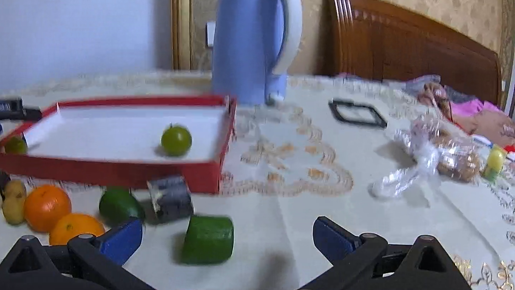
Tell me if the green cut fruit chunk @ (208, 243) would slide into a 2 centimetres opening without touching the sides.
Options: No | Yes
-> No
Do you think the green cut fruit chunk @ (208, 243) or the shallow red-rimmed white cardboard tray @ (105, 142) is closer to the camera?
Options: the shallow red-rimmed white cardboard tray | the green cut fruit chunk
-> the green cut fruit chunk
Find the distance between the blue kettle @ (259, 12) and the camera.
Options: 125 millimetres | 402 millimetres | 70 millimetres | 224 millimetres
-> 402 millimetres
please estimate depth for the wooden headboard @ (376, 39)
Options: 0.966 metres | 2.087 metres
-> 0.966 metres
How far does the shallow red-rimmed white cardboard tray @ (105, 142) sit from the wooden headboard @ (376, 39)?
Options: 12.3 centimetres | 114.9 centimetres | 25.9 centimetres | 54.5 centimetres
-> 114.9 centimetres
